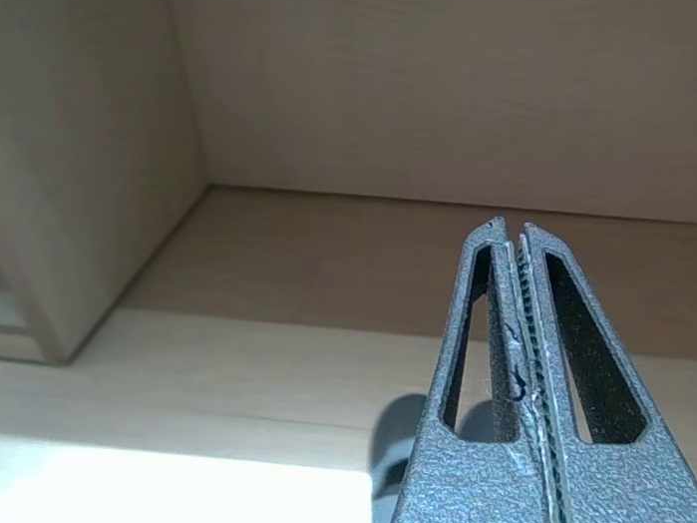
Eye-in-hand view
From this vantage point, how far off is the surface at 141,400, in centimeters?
approx. 99.4 centimeters
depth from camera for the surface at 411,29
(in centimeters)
approx. 113.8 centimeters
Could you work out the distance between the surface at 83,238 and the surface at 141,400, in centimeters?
approx. 26.7 centimeters
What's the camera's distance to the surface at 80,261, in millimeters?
approx. 1066 millimeters
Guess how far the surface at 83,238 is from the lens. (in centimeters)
approx. 106.5 centimeters
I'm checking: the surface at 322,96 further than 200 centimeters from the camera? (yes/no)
no
